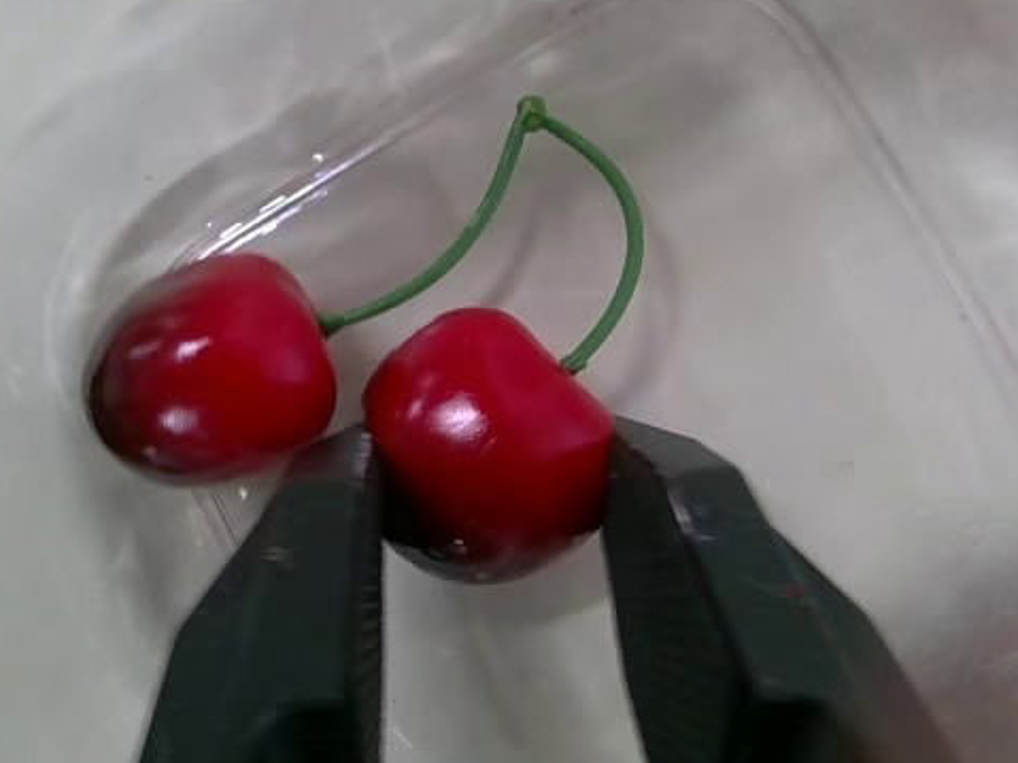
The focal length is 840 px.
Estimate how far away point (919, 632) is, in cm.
10.3
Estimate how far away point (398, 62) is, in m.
0.114
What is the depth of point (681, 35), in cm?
10.8
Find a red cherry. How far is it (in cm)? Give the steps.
Pixel: (211, 375)
Opposite edges: (89, 411), (321, 334)
Size in the image = sqrt((321 - 89)**2 + (411 - 334)**2) = 244 px
True size ~ 2.9 cm
Distance from the camera = focal length * true size / size in the image = 840 * 2.9 / 244 = 10.0 cm
